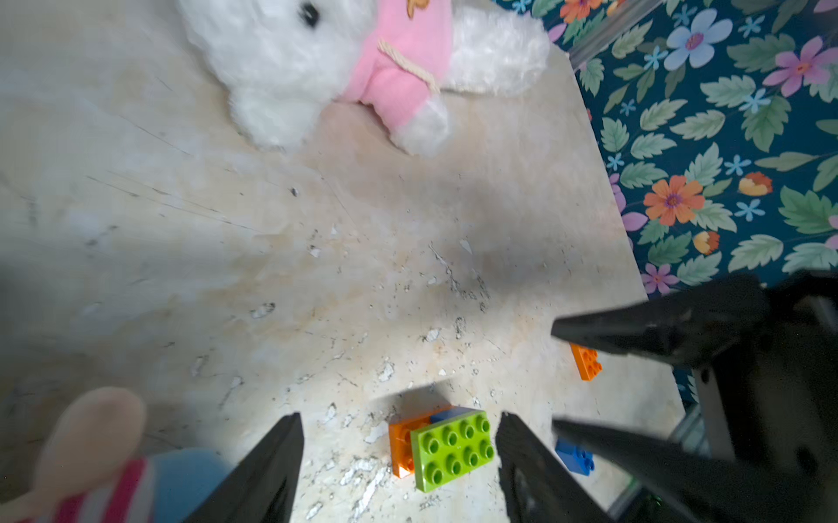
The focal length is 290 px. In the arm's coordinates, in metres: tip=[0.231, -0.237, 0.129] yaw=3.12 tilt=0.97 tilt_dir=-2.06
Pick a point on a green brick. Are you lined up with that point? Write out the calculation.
Green brick: at (443, 462)
Spot straight below the gripper: (303, 405)
Offset right in the image ≈ 0.087 m
Offset up in the image ≈ -0.034 m
Image right, in the arm's axes = (cos(yaw), sin(yaw)) = (cos(3.12), sin(3.12)) = (-1.000, 0.022)
Image up, in the arm's axes = (-sin(yaw), cos(yaw)) = (-0.022, -1.000)
Move = offset right * image right + offset up * image up = 0.087 * (-1.000, 0.022) + (-0.034) * (-0.022, -1.000) = (-0.086, 0.036) m
New position = tip + move = (0.231, -0.237) + (-0.086, 0.036) = (0.145, -0.201) m
Distance to move = sqrt((-0.086)^2 + 0.036^2) = 0.093 m
Lined up (within 0.02 m)? 0.093 >= 0.02, so no
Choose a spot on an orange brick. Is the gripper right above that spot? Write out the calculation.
Orange brick: at (589, 365)
Spot straight below the gripper: (303, 405)
Offset right in the image ≈ 0.348 m
Offset up in the image ≈ 0.030 m
Image right, in the arm's axes = (cos(yaw), sin(yaw)) = (cos(3.12), sin(3.12)) = (-1.000, 0.022)
Image up, in the arm's axes = (-sin(yaw), cos(yaw)) = (-0.022, -1.000)
Move = offset right * image right + offset up * image up = 0.348 * (-1.000, 0.022) + 0.030 * (-0.022, -1.000) = (-0.349, -0.022) m
New position = tip + move = (0.231, -0.237) + (-0.349, -0.022) = (-0.118, -0.259) m
Distance to move = sqrt((-0.349)^2 + (-0.022)^2) = 0.350 m
Lined up (within 0.02 m)? 0.350 >= 0.02, so no
